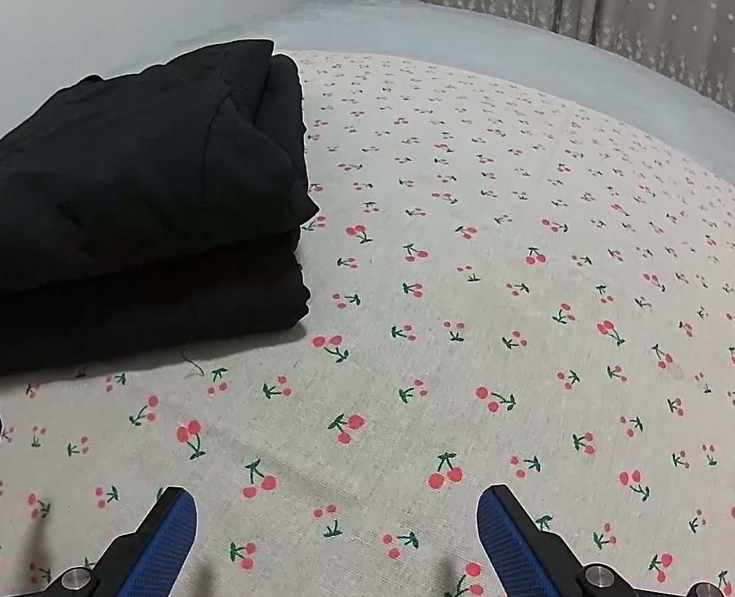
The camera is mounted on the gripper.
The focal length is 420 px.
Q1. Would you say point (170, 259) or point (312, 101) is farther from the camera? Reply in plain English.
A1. Between point (312, 101) and point (170, 259), the one that lies farther from the camera is point (312, 101).

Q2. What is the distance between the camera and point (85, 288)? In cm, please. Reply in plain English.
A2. Point (85, 288) sits 20.0 centimeters from the camera.

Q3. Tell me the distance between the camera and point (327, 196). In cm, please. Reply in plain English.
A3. The distance from the camera to point (327, 196) comes out to 31.3 centimeters.

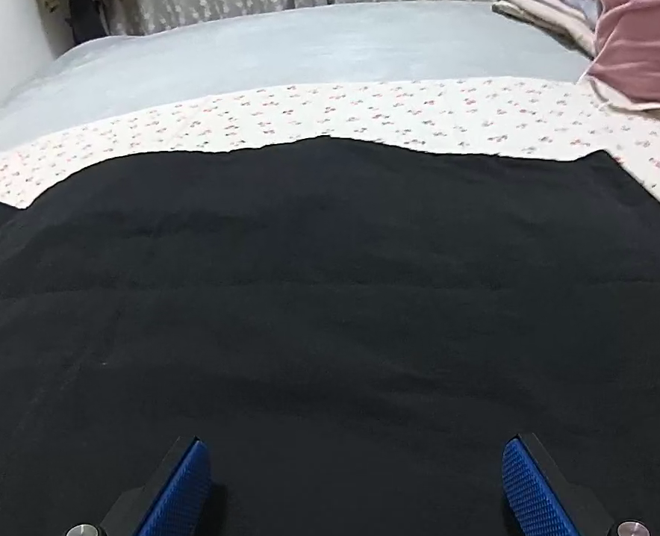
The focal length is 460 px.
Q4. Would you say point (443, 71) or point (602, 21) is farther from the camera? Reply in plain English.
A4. Between point (602, 21) and point (443, 71), the one that lies farther from the camera is point (443, 71).

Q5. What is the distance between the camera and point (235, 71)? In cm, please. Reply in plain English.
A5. Point (235, 71) sits 72.7 centimeters from the camera.

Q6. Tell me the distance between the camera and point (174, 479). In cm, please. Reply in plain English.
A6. The distance from the camera to point (174, 479) comes out to 9.6 centimeters.

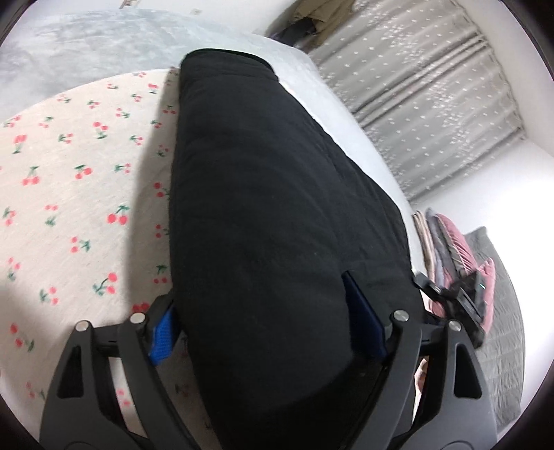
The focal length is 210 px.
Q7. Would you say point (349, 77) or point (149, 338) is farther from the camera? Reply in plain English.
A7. Between point (149, 338) and point (349, 77), the one that lies farther from the camera is point (349, 77).

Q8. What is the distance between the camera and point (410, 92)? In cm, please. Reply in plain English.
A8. Point (410, 92) sits 151.6 centimeters from the camera.

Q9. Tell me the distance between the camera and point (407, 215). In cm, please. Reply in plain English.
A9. The distance from the camera to point (407, 215) comes out to 96.7 centimeters.

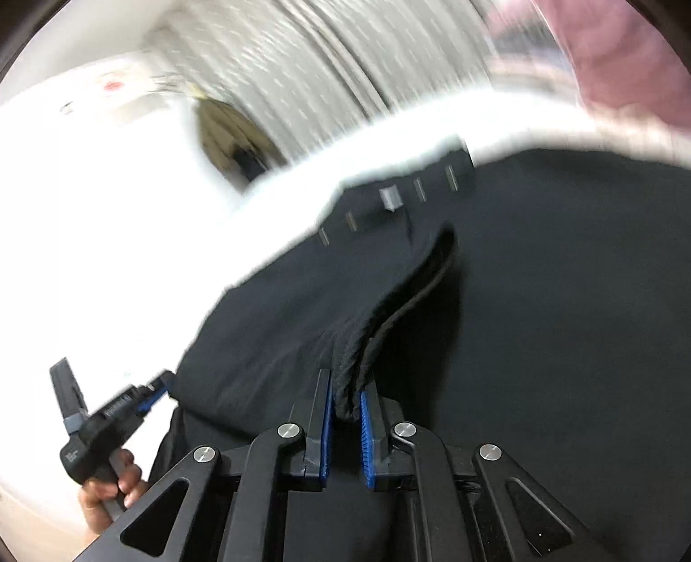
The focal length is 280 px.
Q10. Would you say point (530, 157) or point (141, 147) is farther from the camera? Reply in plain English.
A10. Between point (141, 147) and point (530, 157), the one that lies farther from the camera is point (141, 147).

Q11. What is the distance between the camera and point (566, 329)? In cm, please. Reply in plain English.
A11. Point (566, 329) sits 11.8 centimeters from the camera.

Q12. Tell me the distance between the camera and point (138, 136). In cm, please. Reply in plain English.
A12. The distance from the camera to point (138, 136) comes out to 145.4 centimeters.

